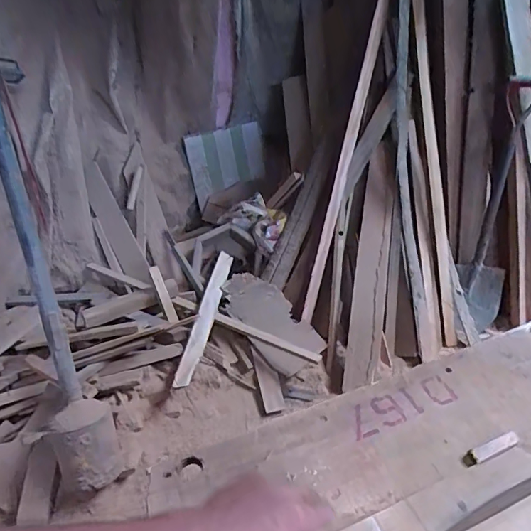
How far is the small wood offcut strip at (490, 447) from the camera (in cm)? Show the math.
Edge pixels: (462, 462), (518, 436)
Real size ≈ 8.2 cm
Size in pixels = √((518 − 462)² + (462 − 436)²) = 62 px
Focal length ≈ 440 px
Depth = focal length × real size / size in pixels = 440 × 8.2 / 62 = 58.2 cm
